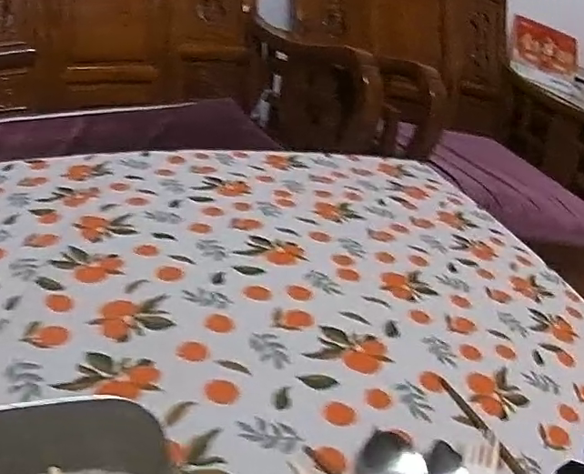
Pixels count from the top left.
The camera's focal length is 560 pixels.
- distance from camera to point (26,10)? Report lengths in cm.
- 109.6 centimeters
- distance from camera to point (556,3)? Report lengths in cm.
- 163.2 centimeters
- distance from camera to point (52,128)? Report lengths in cm.
- 103.1 centimeters
- distance from camera to point (278,95)? Report lengths in cm.
- 116.8 centimeters
- distance from camera to point (76,27)? Report lengths in cm.
- 115.2 centimeters
- distance from camera to point (130,358)? Report lengths in cm.
- 34.7 centimeters
